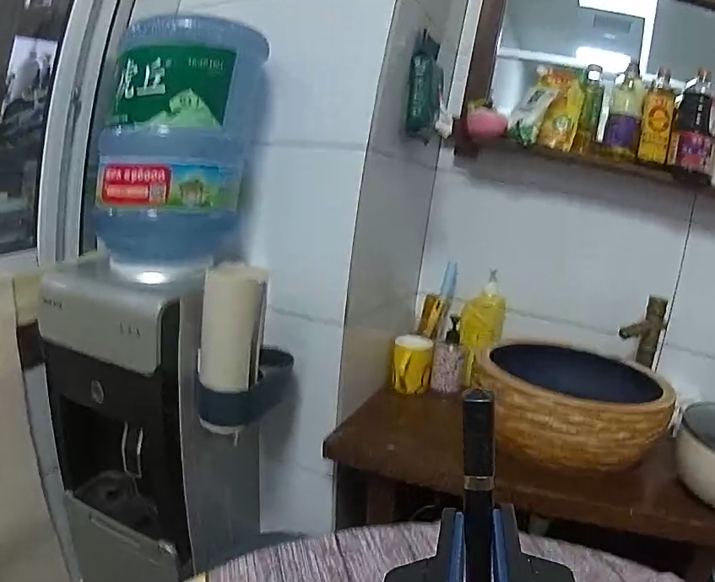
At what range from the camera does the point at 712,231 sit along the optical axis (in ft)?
3.10

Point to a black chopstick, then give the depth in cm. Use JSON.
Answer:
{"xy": [477, 580], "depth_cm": 10.3}

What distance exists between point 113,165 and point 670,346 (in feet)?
3.79

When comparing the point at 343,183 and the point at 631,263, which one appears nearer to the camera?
the point at 343,183

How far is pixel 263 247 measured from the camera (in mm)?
915

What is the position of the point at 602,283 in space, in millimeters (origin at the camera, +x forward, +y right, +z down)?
(1059, 536, -30)

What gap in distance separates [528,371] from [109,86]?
1011 mm

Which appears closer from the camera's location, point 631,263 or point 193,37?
point 193,37

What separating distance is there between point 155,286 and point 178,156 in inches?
7.39

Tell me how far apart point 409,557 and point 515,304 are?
72.6 centimetres

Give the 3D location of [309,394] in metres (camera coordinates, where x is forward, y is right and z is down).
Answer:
(0.921, -0.089, 0.183)

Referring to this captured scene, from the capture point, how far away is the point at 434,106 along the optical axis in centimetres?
90.1

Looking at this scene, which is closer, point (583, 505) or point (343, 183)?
point (583, 505)

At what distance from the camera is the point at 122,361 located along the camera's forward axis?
70.1 centimetres

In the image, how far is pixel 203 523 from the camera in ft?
2.67

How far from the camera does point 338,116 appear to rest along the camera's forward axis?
2.732ft

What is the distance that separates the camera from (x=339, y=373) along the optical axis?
89.4 cm

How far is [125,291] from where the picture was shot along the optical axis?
0.70 m
